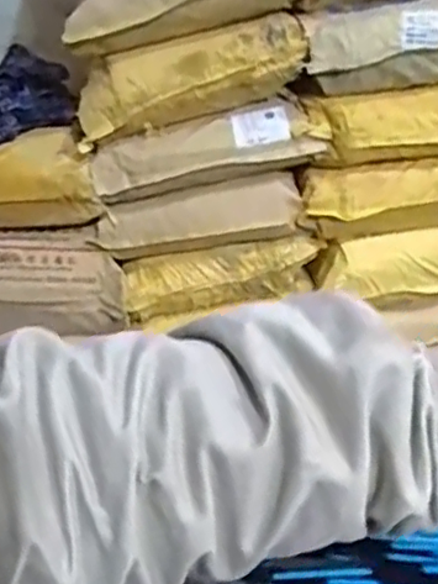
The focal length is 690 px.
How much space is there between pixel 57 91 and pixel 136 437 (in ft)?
3.97

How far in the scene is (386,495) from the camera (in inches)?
9.25

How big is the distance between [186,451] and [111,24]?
1026 mm

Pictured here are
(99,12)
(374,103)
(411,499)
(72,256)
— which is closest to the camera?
(411,499)

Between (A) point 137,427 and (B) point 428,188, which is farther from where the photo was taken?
(B) point 428,188

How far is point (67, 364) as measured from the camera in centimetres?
24.3

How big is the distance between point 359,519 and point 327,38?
1.05m

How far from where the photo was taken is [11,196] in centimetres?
125.1

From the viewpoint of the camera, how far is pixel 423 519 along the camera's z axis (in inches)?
9.27

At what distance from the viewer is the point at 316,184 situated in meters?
1.29

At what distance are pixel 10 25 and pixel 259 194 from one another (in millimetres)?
909

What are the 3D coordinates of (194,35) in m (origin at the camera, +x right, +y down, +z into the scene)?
(-0.043, -0.444, 1.184)

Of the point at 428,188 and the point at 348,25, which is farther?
the point at 428,188

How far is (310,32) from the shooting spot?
116.5cm

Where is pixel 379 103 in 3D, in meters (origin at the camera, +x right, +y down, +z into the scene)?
(0.287, -0.338, 1.234)

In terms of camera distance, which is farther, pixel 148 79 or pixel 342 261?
pixel 342 261

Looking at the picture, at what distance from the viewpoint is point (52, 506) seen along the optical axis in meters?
0.22

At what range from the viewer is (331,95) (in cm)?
120.9

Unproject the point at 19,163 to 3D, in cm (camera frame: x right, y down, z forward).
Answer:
(-36.5, -23.4, 125.7)

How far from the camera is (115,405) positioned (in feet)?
0.78

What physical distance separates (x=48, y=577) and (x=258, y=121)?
110.9 centimetres

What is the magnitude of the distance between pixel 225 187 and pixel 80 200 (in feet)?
0.88

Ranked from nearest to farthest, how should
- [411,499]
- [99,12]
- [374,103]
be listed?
[411,499], [99,12], [374,103]
